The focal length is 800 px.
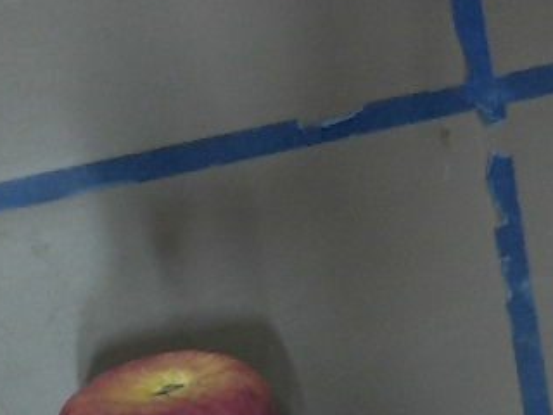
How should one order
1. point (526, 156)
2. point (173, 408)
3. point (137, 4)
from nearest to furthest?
point (173, 408) < point (137, 4) < point (526, 156)

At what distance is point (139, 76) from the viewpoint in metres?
0.25

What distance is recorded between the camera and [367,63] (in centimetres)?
26.2

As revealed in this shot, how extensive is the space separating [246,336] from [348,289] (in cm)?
3.8

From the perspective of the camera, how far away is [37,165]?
0.25 meters

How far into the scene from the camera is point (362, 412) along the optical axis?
0.28 meters

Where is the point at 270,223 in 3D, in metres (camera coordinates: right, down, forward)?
(-0.002, 0.005, 0.265)

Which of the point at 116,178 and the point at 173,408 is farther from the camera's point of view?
the point at 116,178

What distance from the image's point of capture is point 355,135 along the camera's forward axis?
0.26 metres

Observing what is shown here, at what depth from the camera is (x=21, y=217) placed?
10.05 inches

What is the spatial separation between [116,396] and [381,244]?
0.10 meters

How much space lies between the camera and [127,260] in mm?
261

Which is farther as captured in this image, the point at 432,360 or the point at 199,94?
the point at 432,360

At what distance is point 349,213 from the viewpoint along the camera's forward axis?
26.8cm

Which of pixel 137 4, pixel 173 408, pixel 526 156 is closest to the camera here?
pixel 173 408

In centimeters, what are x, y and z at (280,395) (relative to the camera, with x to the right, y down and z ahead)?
(0.1, 6.5, 27.4)

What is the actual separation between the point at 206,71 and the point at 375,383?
0.12 metres

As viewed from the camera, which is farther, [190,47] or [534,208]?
[534,208]

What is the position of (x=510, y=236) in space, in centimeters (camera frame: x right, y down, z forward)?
(7.8, 1.0, 27.5)

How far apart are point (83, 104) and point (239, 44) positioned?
0.05 m

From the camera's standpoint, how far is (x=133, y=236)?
26.1 centimetres

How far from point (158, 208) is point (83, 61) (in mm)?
52

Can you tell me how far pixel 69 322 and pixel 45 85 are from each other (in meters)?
0.08
